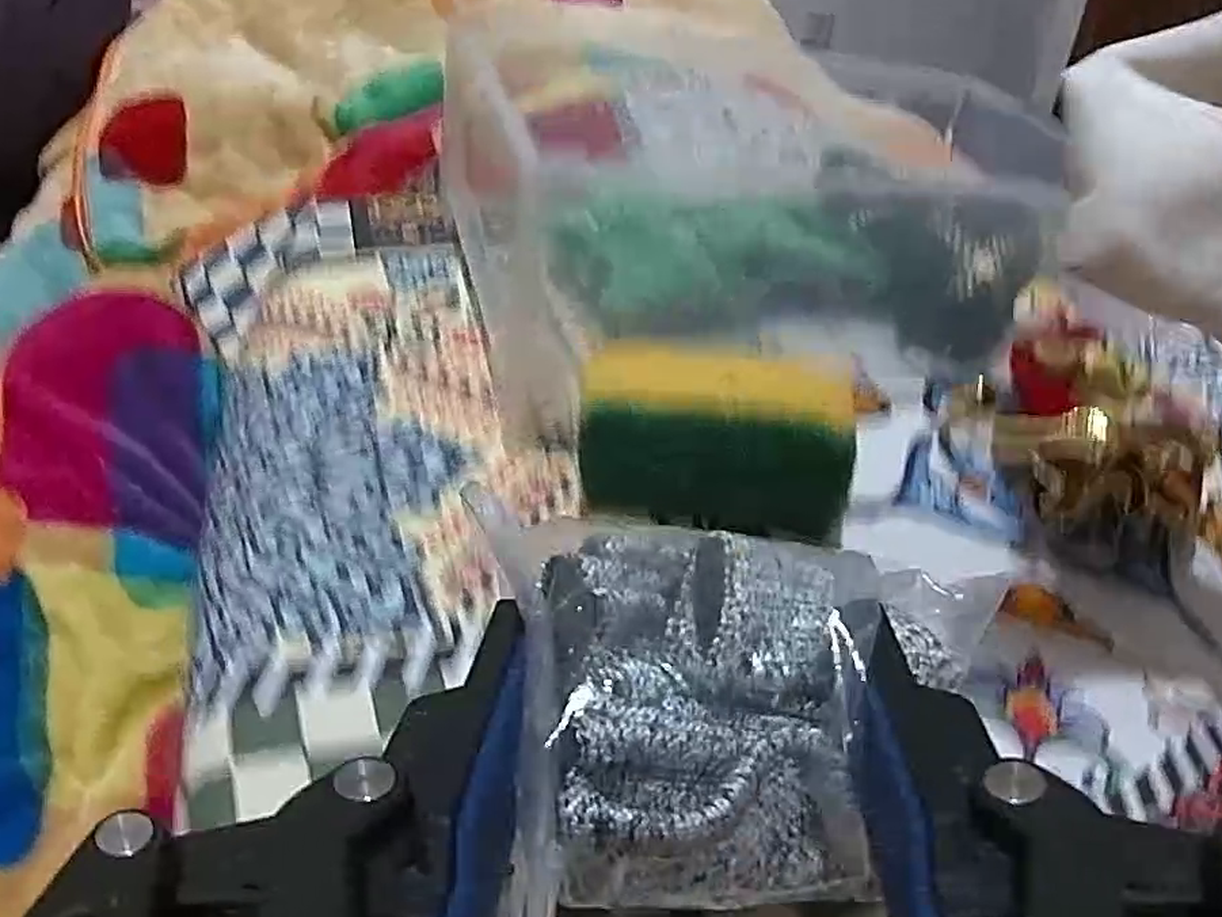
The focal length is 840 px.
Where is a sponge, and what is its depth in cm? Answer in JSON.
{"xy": [703, 440], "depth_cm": 18.7}
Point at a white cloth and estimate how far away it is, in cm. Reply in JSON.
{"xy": [1200, 213], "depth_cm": 11.2}
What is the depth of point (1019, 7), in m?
2.056
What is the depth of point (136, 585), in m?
0.324
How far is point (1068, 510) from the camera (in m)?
0.206
